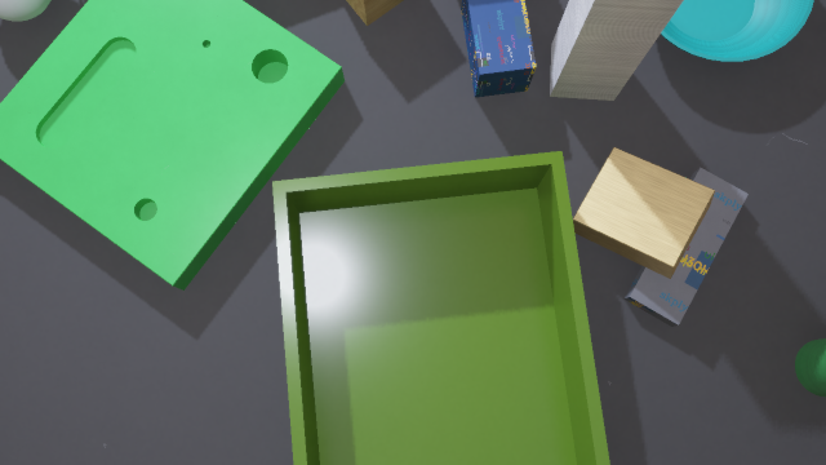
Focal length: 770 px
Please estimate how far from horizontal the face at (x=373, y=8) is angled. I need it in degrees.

about 90°

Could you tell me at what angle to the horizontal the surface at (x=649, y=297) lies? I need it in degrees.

about 1°

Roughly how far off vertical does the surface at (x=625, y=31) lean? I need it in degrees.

about 0°

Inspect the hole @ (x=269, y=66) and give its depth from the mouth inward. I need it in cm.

about 2cm

